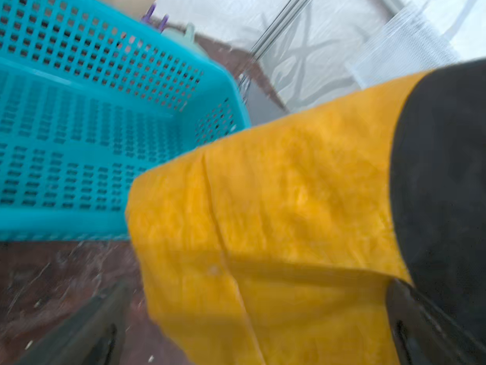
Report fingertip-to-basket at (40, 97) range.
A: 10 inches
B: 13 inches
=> B
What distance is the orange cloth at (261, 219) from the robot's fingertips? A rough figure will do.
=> 1 inch
